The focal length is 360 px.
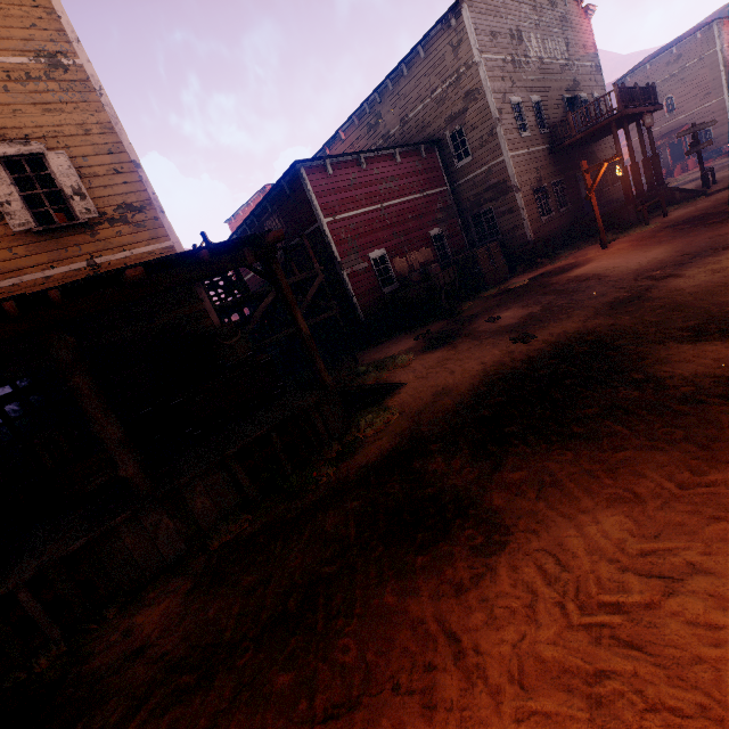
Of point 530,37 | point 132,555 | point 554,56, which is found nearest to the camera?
point 132,555

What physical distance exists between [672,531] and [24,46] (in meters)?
12.7

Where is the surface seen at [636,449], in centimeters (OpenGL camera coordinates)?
(266, -83, -357)

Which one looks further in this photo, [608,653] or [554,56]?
[554,56]

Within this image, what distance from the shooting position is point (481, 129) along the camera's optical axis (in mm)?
16188

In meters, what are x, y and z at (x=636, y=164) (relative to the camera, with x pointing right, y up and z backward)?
(12.98, 9.55, -17.42)

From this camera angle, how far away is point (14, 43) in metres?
7.22

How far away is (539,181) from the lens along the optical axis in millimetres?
17406

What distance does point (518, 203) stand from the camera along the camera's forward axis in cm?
1638

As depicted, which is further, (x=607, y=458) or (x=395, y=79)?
(x=395, y=79)

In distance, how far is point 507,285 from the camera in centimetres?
1510

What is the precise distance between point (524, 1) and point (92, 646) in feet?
88.2

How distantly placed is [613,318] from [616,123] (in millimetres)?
16609

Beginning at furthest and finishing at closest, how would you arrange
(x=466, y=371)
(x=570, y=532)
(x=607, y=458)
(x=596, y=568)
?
1. (x=466, y=371)
2. (x=607, y=458)
3. (x=570, y=532)
4. (x=596, y=568)

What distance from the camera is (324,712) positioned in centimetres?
243

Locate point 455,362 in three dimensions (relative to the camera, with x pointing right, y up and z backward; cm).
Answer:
(207, 4, -832)

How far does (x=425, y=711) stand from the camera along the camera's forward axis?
7.28ft

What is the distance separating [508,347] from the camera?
780 centimetres

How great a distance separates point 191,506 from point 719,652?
533 cm

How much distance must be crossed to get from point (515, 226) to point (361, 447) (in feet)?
49.7

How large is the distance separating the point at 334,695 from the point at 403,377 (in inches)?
262

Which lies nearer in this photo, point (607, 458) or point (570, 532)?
point (570, 532)

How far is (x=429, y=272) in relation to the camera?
13773 mm
